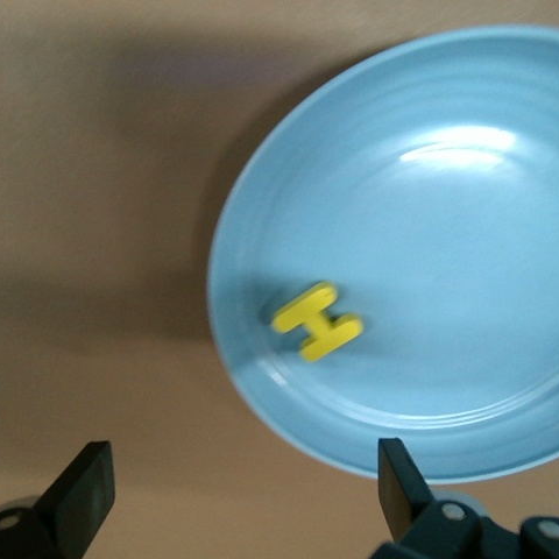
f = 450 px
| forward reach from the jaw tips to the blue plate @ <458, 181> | 26 mm |
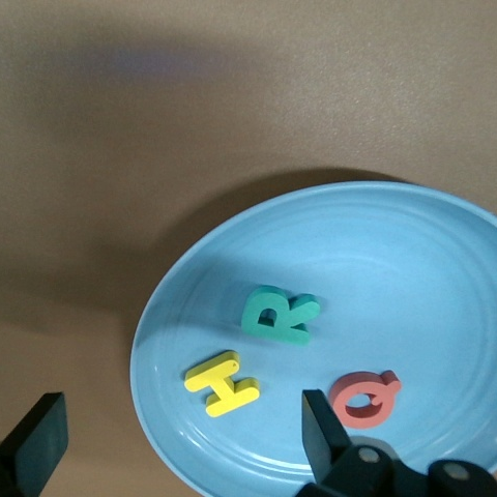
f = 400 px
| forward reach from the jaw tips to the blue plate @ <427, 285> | 29 mm |
